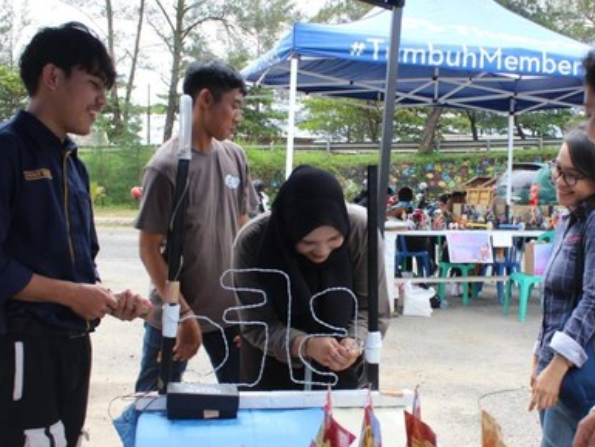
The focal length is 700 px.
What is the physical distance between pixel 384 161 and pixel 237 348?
985mm

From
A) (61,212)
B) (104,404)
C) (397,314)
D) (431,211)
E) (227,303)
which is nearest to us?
(61,212)

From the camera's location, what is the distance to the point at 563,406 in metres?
2.23

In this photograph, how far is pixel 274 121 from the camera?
31768 mm

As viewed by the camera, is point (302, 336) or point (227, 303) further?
point (227, 303)

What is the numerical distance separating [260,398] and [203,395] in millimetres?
186

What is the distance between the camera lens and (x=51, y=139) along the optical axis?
7.19 ft

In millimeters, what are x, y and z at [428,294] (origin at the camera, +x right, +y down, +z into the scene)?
(1424, 770, 7489)

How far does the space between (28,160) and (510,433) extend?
10.6 feet

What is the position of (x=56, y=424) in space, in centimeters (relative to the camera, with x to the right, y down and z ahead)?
(-70, 58, 209)

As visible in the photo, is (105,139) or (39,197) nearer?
(39,197)

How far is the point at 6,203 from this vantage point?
6.60ft

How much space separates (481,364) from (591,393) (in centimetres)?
360

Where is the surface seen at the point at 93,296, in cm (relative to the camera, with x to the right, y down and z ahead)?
(-58, 21, 207)

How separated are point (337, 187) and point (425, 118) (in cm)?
2552

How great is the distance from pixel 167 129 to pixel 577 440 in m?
28.7

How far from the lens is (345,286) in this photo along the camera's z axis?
2.24 m

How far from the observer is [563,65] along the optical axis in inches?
286

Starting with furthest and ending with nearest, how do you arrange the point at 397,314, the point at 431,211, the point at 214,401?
1. the point at 431,211
2. the point at 397,314
3. the point at 214,401

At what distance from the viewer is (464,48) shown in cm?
707

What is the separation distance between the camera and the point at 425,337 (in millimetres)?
6536

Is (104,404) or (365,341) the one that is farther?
(104,404)

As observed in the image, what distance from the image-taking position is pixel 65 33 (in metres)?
2.18
